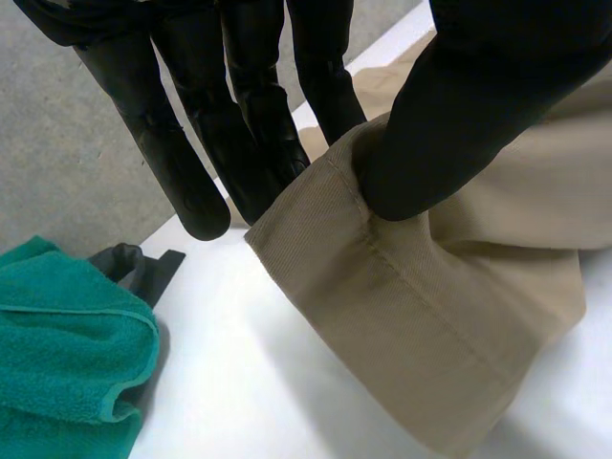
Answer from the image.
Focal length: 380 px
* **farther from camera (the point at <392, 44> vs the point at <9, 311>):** the point at <392, 44>
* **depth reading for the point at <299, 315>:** 28.0 centimetres
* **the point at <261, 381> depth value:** 25.4 centimetres
